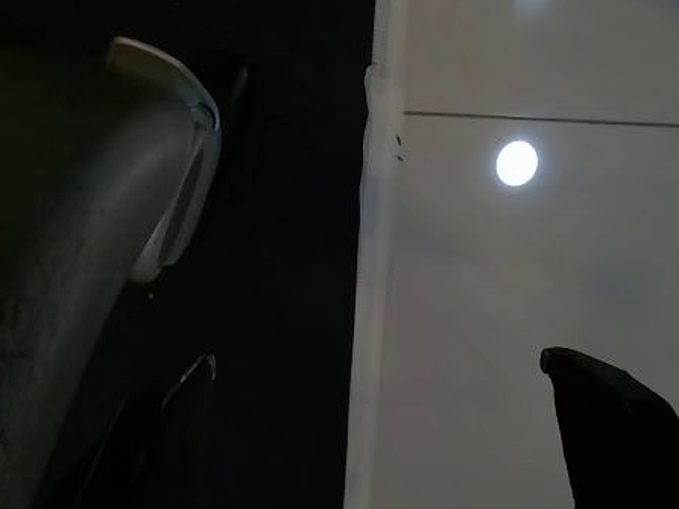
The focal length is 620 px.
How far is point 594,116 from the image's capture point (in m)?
0.640

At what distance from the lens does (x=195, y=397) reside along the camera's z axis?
0.094 meters

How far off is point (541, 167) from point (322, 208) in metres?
0.233

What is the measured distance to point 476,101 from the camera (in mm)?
622

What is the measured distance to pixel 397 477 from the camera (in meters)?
0.725

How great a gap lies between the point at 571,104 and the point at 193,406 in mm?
625

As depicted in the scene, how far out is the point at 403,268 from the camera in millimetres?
663

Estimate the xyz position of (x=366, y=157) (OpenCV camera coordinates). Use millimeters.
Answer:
(27, -98, 624)

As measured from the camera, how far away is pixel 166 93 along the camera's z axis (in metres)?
0.219

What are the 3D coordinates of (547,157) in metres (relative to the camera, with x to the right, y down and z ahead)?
(0.216, -0.101, 0.647)

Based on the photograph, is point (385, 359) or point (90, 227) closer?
point (90, 227)

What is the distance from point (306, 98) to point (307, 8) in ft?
0.266

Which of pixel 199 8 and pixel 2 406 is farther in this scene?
pixel 199 8

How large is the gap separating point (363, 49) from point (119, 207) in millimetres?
495

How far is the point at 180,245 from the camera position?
33.3 centimetres

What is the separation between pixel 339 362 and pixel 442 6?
0.380m

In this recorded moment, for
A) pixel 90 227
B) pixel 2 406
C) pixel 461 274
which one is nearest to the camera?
pixel 2 406

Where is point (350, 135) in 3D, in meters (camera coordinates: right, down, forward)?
(0.010, -0.118, 0.614)

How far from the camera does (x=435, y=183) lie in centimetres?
64.1

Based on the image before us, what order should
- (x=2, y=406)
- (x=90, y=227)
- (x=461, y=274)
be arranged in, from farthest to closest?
(x=461, y=274)
(x=90, y=227)
(x=2, y=406)

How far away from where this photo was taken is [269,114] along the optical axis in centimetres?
59.7

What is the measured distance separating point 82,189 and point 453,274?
1.897ft

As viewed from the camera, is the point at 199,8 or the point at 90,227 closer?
the point at 90,227
